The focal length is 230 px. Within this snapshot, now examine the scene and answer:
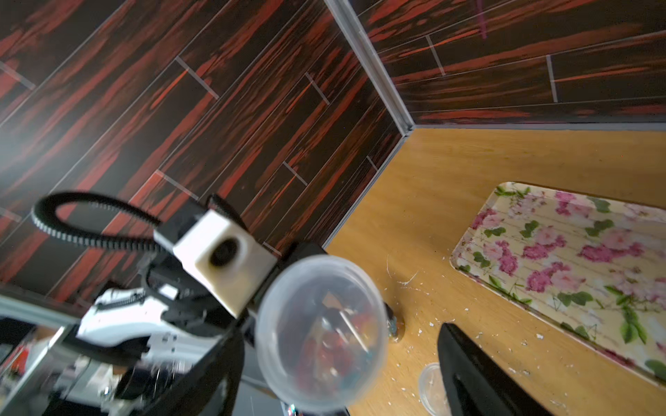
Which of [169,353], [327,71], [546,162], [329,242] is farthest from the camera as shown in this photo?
[329,242]

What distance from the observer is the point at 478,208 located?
51.9cm

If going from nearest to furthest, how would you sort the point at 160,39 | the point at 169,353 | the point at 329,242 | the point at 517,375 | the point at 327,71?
the point at 517,375 → the point at 169,353 → the point at 160,39 → the point at 327,71 → the point at 329,242

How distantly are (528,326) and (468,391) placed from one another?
0.394 meters

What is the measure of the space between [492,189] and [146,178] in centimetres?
81.7

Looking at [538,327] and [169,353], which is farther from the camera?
[169,353]

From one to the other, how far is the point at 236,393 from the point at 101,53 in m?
0.690

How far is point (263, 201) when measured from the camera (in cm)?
72.4

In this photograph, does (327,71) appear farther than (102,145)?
Yes

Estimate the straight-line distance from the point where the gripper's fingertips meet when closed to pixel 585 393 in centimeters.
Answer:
40.4

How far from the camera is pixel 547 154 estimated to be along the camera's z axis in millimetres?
485

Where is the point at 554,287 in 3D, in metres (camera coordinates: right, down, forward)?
(0.338, 0.118, 0.361)

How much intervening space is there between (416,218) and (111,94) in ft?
2.453

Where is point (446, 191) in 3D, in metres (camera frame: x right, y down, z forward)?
(0.280, -0.034, 0.600)

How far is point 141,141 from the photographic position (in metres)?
0.544

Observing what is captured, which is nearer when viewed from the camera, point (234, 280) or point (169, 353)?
point (234, 280)

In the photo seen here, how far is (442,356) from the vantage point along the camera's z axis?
9.3 centimetres

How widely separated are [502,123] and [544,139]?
0.425 feet

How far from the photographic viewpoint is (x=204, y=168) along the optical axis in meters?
0.623

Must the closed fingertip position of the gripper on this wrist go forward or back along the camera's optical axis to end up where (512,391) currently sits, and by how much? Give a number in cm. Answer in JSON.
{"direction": "back", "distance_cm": 3.2}

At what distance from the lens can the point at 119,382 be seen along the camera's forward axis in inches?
30.64

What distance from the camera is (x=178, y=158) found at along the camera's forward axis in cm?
58.9

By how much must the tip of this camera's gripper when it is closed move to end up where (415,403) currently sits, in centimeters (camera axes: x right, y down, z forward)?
(13.2, 26.3, 30.2)

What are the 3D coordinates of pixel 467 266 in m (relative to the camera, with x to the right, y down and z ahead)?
(0.257, 0.112, 0.462)

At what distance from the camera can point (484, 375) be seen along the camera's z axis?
69mm

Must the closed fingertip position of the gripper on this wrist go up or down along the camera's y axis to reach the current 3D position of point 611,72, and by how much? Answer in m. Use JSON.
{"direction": "up", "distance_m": 0.262}

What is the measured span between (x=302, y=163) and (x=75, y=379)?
868mm
